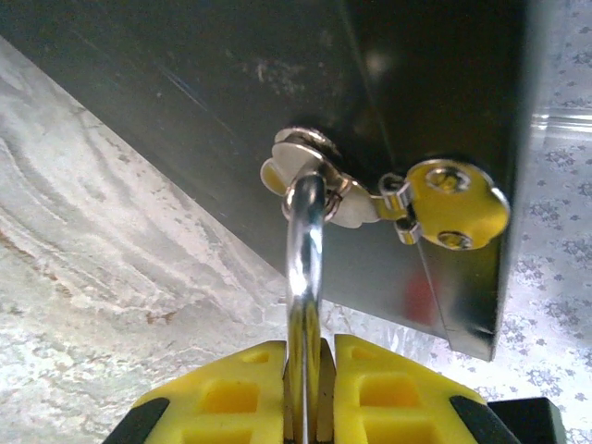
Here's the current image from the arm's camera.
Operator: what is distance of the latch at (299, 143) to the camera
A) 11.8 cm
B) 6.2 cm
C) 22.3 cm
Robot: B) 6.2 cm
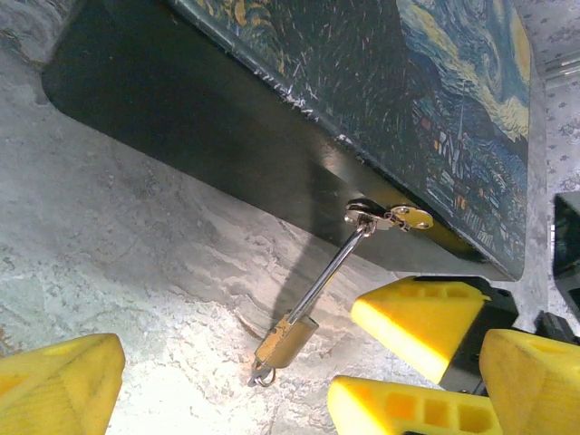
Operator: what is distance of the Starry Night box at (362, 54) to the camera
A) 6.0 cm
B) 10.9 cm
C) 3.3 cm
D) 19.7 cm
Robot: B) 10.9 cm
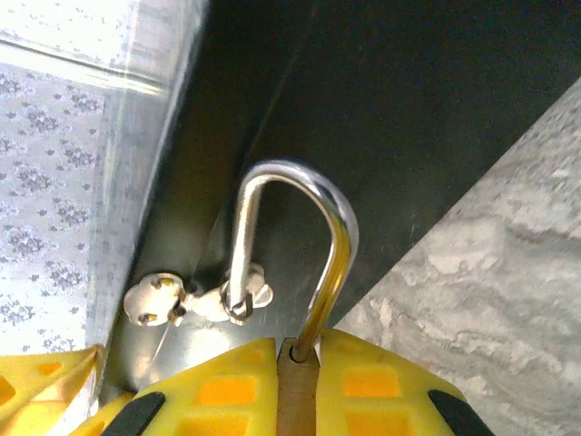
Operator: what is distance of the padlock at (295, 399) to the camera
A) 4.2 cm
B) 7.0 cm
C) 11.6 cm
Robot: B) 7.0 cm
